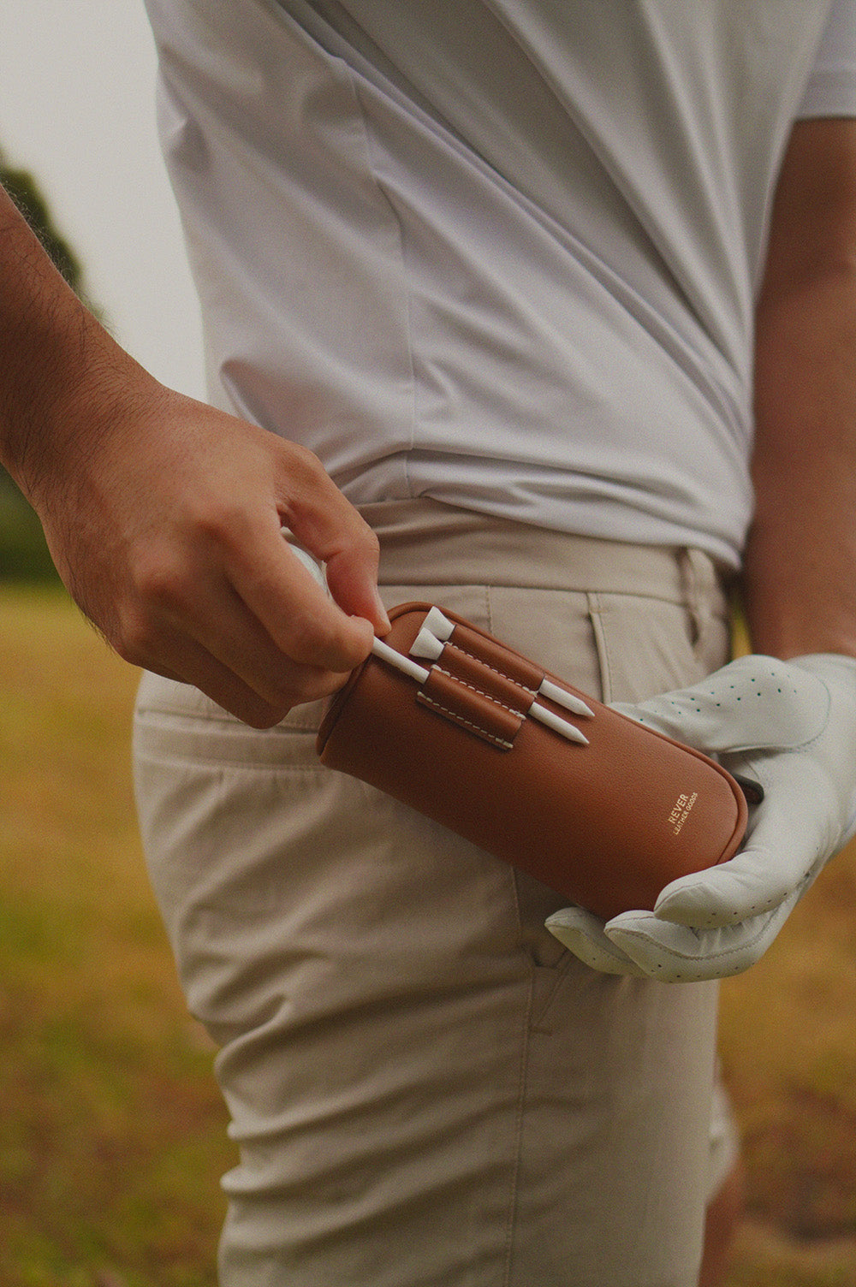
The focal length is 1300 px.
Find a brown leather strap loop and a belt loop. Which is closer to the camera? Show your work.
Brown leather strap loop: pixel (470, 708), depth: about 50.5 cm
Belt loop: pixel (694, 586), depth: about 60.3 cm
Compare the depths: 50.5 < 60.3
Closer to the camera: brown leather strap loop
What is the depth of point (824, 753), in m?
0.578
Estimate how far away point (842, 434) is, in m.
0.687
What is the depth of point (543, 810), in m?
0.511
